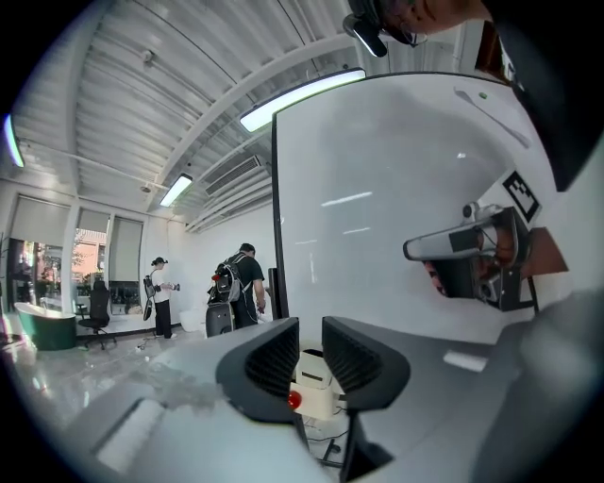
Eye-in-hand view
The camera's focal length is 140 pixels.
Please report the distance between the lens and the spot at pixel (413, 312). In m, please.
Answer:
Roughly 0.221 meters from the viewpoint.
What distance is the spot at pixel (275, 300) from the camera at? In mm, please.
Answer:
Around 311 millimeters.
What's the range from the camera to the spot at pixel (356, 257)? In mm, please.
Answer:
The camera is 277 millimeters from the spot at pixel (356, 257).
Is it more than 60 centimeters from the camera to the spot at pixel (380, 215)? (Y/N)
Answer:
N
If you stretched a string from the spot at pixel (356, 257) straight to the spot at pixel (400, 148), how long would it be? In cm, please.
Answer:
26.5 centimeters
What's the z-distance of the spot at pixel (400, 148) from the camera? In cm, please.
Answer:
It's roughly 24.9 centimeters from the lens.
